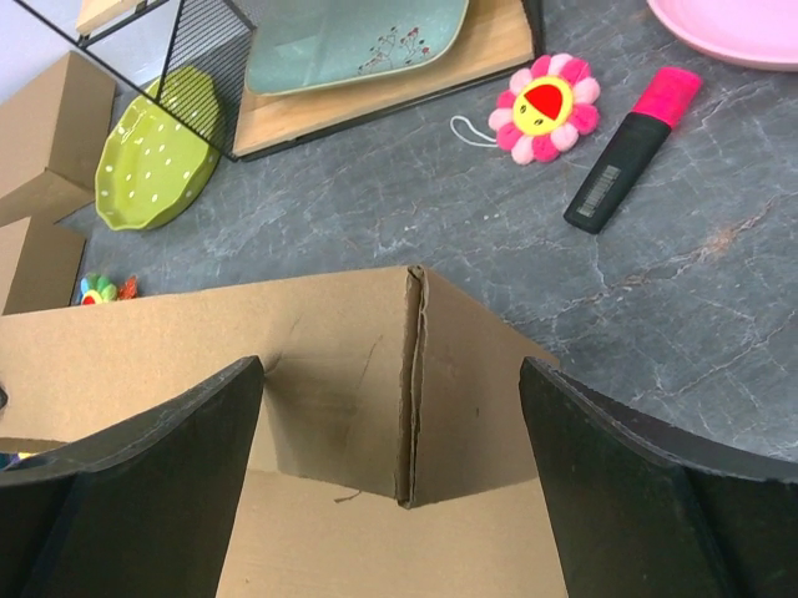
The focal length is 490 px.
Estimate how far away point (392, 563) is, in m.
0.289
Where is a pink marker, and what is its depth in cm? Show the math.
Position in the image: (663, 102)
Opposite edges: (576, 226), (686, 71)
Size in pixels = sqrt((686 - 576)^2 + (226 - 71)^2) = 190 px
Actual size: about 10.6 cm
Depth = focal length * actual size / size in pixels = 490 * 10.6 / 190 = 27.3 cm
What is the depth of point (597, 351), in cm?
27.0
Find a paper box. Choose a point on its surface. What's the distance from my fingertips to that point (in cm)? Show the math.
Where the fingertips would meet: at (390, 368), depth: about 14.9 cm
Paper box: at (392, 399), depth: about 12.7 cm
Forward = object depth - fingertip depth = 12.7 - 14.9 = -2.2 cm
Right of the fingertips: about 0.1 cm
Down from the fingertips: about 0.5 cm
Total distance = sqrt(forward^2 + right^2 + down^2) = sqrt((-2.2)^2 + 0.1^2 + 0.5^2) = 2.3 cm
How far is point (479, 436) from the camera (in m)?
0.165
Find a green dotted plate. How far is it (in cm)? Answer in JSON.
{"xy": [156, 167], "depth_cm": 53.0}
